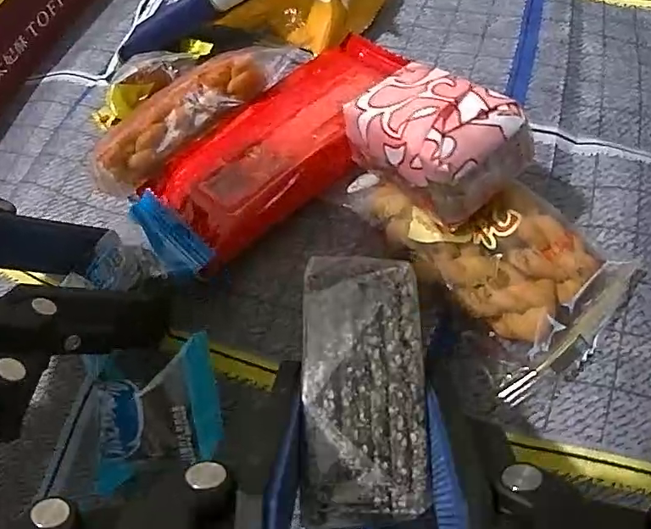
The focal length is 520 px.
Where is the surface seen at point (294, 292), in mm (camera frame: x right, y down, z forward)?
(-10, 9, 165)

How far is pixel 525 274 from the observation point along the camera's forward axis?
5.26 inches

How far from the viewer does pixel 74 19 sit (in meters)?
0.295

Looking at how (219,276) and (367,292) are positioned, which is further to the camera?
(219,276)

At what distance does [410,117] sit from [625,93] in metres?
0.110

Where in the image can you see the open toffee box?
(33, 35)

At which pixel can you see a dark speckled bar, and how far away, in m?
(364, 391), 0.107 m

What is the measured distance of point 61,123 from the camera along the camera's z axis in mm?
235

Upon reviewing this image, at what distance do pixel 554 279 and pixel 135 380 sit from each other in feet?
0.430

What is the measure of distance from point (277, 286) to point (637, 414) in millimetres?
116

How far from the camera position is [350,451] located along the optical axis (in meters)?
0.101

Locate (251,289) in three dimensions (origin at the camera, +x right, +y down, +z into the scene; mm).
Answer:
(-24, 8, 169)

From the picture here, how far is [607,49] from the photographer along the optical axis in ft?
0.615

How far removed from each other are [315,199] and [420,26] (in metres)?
0.104

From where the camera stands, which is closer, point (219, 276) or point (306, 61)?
point (219, 276)

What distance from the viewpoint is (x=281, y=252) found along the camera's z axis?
0.567ft

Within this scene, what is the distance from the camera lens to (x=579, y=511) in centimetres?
6.7

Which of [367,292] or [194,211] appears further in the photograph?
[194,211]

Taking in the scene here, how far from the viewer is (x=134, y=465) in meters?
0.127
